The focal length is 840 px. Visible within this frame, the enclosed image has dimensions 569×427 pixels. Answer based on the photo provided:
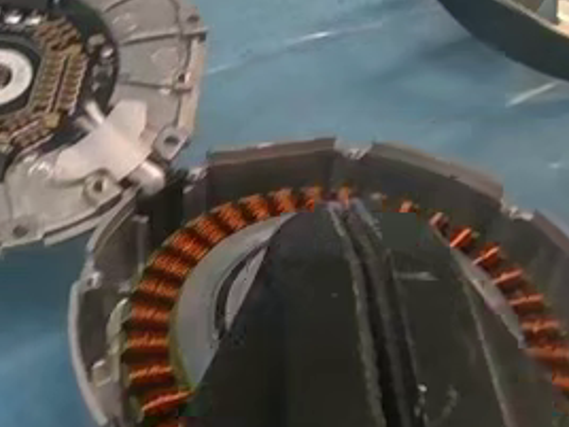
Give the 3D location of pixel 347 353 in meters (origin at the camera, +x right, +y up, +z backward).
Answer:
(0.005, -0.012, -0.070)

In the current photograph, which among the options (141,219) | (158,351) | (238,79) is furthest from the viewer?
(238,79)

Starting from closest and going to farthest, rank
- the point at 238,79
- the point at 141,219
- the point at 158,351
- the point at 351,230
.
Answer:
1. the point at 351,230
2. the point at 158,351
3. the point at 141,219
4. the point at 238,79

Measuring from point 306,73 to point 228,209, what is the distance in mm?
109

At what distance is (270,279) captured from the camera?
3.13 inches

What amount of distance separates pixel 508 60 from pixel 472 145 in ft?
0.18

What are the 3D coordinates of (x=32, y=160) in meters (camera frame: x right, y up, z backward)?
(-0.052, 0.011, -0.169)

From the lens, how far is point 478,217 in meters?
0.18

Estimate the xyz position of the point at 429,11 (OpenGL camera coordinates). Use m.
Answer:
(0.054, 0.075, -0.308)

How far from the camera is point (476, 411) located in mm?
66

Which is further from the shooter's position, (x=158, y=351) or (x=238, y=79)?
(x=238, y=79)

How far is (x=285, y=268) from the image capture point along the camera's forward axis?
0.262ft

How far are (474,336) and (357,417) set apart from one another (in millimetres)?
15

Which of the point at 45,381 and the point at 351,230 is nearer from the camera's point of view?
the point at 351,230

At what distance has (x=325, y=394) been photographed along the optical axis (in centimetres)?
6.7

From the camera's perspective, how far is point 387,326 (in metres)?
0.07

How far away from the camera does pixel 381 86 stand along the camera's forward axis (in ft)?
0.87

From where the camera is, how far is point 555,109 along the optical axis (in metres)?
0.26

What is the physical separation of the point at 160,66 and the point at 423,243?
11.4 centimetres

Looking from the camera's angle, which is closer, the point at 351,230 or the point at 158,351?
the point at 351,230

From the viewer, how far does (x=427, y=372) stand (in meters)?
0.07
